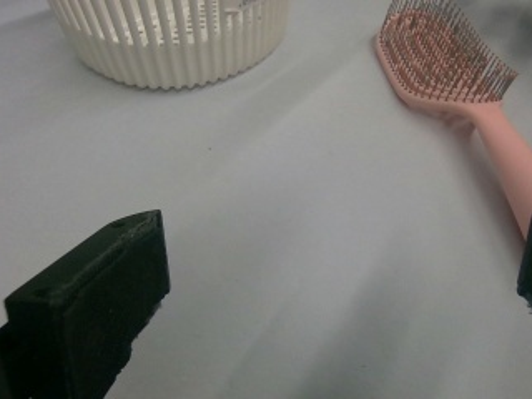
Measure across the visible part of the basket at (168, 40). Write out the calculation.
True span ≈ 12.7 cm
Edges: (70, 44), (278, 44)
Apparent span = 278 - 70 = 208 px
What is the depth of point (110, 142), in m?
0.19
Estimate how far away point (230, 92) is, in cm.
22.9
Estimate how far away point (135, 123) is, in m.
0.20
